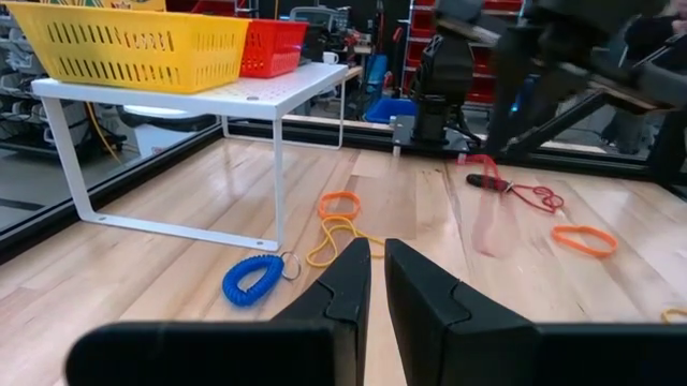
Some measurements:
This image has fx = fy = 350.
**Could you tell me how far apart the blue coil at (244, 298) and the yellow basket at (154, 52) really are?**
About 8 inches.

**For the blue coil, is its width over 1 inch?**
yep

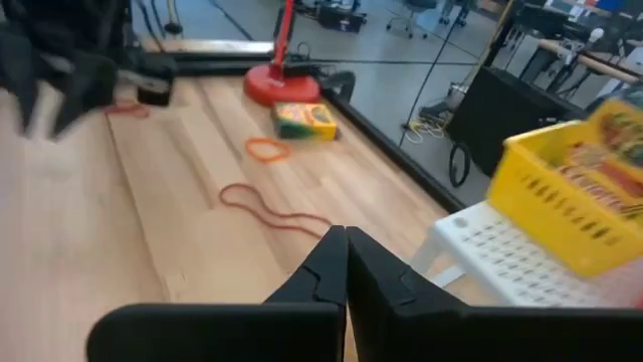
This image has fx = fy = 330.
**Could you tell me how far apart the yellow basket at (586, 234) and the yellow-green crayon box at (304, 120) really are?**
About 16 inches.

